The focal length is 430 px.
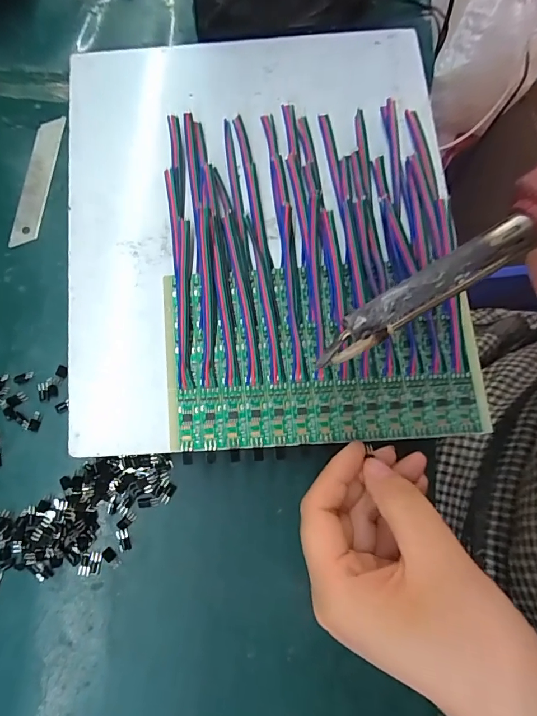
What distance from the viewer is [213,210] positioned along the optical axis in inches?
9.64

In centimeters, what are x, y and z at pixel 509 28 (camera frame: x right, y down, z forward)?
(26.0, -37.0, 56.0)

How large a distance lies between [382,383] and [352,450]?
0.153ft

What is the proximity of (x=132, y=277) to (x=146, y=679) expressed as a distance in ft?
0.73

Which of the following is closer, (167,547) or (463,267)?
(463,267)

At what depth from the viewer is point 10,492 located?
0.23 metres

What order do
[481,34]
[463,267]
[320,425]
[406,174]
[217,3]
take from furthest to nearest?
[481,34], [217,3], [406,174], [320,425], [463,267]

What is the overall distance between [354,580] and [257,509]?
0.09 m

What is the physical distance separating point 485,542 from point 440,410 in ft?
0.34

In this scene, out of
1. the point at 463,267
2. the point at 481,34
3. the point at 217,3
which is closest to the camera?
the point at 463,267

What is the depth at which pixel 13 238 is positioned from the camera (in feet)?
0.88

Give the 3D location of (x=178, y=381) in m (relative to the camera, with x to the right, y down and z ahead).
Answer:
(-0.051, 0.014, 0.224)

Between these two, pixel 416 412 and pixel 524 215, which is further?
pixel 416 412

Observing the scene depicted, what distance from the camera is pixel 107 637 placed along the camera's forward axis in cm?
21.7

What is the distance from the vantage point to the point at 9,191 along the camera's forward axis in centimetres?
27.7

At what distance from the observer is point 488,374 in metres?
0.36

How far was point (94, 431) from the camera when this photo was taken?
0.697 feet

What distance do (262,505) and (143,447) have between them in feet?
0.27

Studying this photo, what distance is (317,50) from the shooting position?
29.1 centimetres

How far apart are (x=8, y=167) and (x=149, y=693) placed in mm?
345

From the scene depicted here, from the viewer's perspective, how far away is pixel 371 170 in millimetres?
267

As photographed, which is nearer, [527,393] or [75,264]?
[75,264]

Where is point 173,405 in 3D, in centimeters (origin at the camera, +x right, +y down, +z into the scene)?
(-5.3, 2.6, 22.1)
